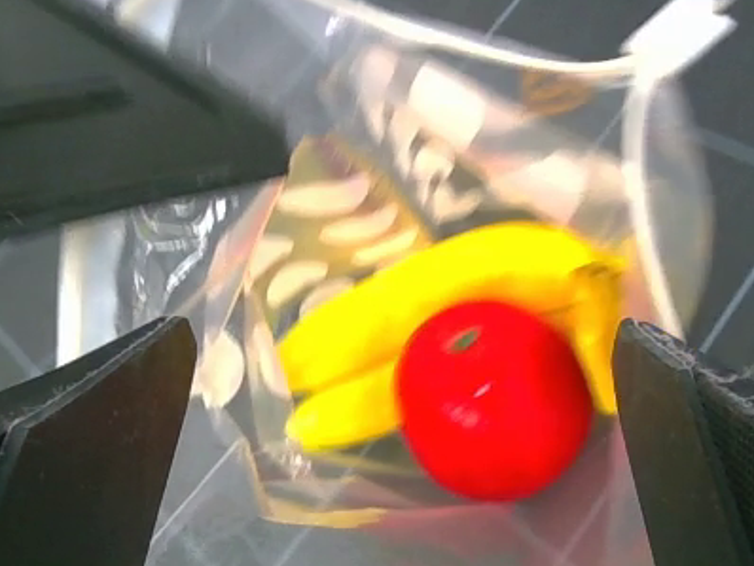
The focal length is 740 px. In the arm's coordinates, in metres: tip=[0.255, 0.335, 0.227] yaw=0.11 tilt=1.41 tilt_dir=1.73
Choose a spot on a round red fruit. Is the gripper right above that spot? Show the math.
Round red fruit: pixel (491, 383)
Going straight down, the gripper lands at: (558, 529)
Gap right in the image ≈ -0.007 m
Gap up in the image ≈ 0.037 m
Image right, in the arm's axes = (cos(yaw), sin(yaw)) = (cos(0.11), sin(0.11)) = (0.994, 0.110)
Image up, in the arm's axes = (-sin(yaw), cos(yaw)) = (-0.110, 0.994)
Move = gap right × image right + gap up × image up = -0.007 × (0.994, 0.110) + 0.037 × (-0.110, 0.994) = (-0.011, 0.036) m
New position = tip + move = (0.255, 0.335) + (-0.011, 0.036) = (0.244, 0.371) m
Length of the move = √((-0.011)² + 0.036²) = 0.038 m
Lined up (within 0.02 m)? 0.038 ≥ 0.02, so no
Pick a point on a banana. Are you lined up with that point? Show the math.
Banana: pixel (520, 264)
Going straight down, the gripper lands at: (558, 529)
Gap right in the image ≈ 0.006 m (measured in the arm's xy plane; from this camera angle, the point appears left of the landing spot)
Gap up in the image ≈ 0.085 m
Image right, in the arm's axes = (cos(yaw), sin(yaw)) = (cos(0.11), sin(0.11)) = (0.994, 0.110)
Image up, in the arm's axes = (-sin(yaw), cos(yaw)) = (-0.110, 0.994)
Move = gap right × image right + gap up × image up = 0.006 × (0.994, 0.110) + 0.085 × (-0.110, 0.994) = (-0.003, 0.085) m
New position = tip + move = (0.255, 0.335) + (-0.003, 0.085) = (0.252, 0.420) m
Length of the move = √((-0.003)² + 0.085²) = 0.085 m
Lined up (within 0.02 m)? 0.085 ≥ 0.02, so no
